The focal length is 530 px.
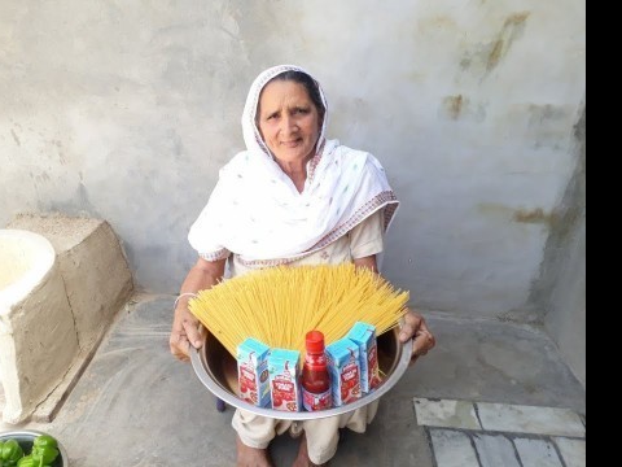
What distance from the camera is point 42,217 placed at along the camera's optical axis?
274cm

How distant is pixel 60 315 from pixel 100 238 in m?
0.51

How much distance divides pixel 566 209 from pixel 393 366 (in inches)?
58.9

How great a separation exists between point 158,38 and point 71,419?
169 cm

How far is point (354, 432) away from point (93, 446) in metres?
1.05

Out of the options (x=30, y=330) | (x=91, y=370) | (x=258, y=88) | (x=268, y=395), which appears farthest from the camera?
(x=91, y=370)

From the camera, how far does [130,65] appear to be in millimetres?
2369

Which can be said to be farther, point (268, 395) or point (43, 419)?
point (43, 419)

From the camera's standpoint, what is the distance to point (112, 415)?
7.29ft

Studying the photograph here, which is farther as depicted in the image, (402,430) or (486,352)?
(486,352)

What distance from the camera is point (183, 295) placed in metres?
1.81

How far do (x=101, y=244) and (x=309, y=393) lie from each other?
1.73m

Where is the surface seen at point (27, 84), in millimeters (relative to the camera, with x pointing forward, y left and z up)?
(2449, 1348, 707)

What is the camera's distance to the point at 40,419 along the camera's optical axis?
2166 millimetres

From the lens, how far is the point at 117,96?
2.44m

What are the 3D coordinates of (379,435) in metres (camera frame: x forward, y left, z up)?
(2.16, -0.27, -0.81)

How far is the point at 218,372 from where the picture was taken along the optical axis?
154 centimetres

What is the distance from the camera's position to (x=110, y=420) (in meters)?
2.20

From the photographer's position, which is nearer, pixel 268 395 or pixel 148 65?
pixel 268 395

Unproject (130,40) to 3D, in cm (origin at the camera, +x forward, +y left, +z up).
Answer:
(232, 80, 86)

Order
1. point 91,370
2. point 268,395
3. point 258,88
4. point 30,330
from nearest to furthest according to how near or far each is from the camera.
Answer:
1. point 268,395
2. point 258,88
3. point 30,330
4. point 91,370

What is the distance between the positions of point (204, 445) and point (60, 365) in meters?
0.79

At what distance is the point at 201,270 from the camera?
1933 mm
